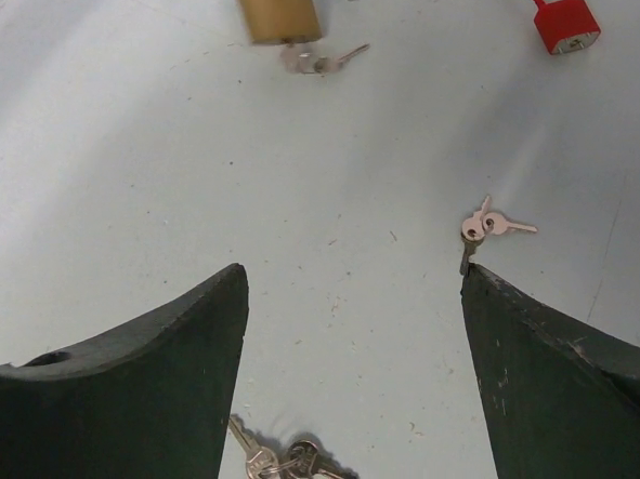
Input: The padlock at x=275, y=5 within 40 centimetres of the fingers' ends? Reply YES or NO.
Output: YES
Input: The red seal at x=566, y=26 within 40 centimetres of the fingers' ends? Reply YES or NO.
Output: YES
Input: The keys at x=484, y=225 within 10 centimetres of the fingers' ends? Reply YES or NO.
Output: NO
